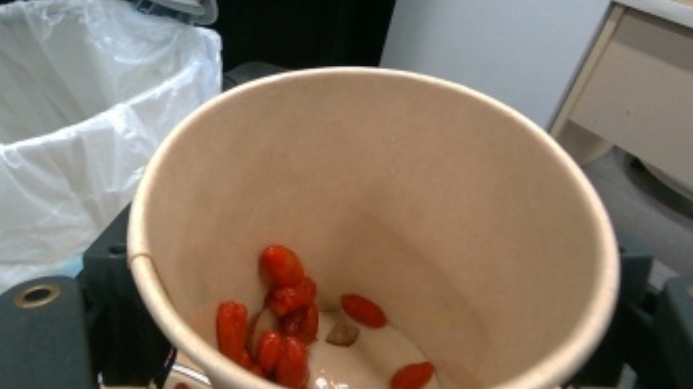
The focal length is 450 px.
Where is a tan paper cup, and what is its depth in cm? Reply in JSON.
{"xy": [369, 165], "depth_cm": 12.5}
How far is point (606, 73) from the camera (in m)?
1.25
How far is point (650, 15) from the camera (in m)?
1.12
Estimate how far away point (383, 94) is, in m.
0.11
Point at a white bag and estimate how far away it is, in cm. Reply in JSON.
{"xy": [28, 94], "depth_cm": 38.8}
